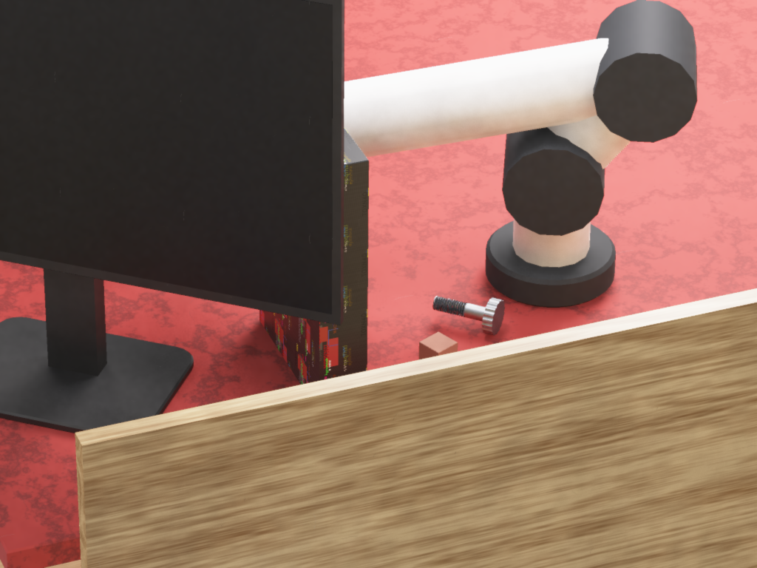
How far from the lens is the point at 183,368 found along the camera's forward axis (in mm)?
3543

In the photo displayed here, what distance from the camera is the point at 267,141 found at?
3299 millimetres

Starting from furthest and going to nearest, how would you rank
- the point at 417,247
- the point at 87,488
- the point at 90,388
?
the point at 417,247, the point at 90,388, the point at 87,488

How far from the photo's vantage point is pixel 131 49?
3.295 m

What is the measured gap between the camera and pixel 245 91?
3278 millimetres

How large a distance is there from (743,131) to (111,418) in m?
0.917

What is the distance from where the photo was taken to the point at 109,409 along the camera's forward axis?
348.1 centimetres

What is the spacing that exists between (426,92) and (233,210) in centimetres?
30.7

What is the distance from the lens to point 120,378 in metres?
3.528

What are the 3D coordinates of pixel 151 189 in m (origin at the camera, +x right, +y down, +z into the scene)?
(-0.222, -0.092, 3.373)

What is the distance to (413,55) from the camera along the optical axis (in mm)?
4130

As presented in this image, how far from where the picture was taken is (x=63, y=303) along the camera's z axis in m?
3.495

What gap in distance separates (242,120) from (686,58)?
51.0 cm

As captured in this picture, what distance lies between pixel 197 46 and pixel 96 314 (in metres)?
0.358

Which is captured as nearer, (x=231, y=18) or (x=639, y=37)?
(x=231, y=18)

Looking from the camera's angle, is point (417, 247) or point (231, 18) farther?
point (417, 247)

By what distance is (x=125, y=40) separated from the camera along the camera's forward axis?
10.799ft

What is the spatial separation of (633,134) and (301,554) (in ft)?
2.444

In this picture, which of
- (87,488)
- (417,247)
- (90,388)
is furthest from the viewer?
(417,247)

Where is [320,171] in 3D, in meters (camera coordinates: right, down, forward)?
(-0.056, -0.108, 3.297)

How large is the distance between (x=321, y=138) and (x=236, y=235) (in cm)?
15.4

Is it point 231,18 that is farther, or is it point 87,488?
point 231,18

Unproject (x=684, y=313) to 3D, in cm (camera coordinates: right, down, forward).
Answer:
(27.0, 2.6, 303.9)
